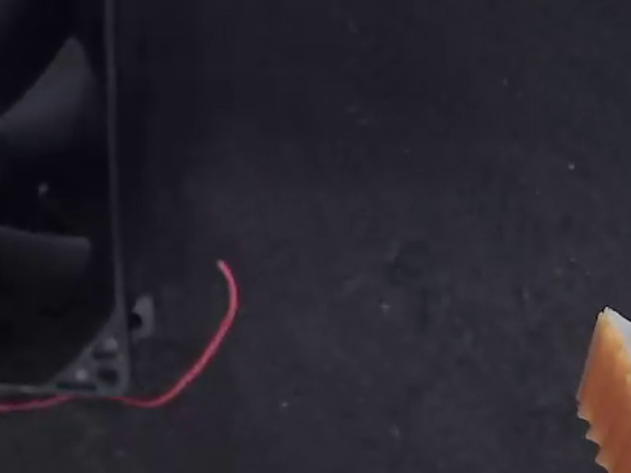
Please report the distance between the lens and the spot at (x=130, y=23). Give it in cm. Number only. 17.2
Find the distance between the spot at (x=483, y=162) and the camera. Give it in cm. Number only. 18.0
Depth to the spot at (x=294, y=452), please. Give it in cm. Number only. 19.4
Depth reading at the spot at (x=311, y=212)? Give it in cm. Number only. 18.1
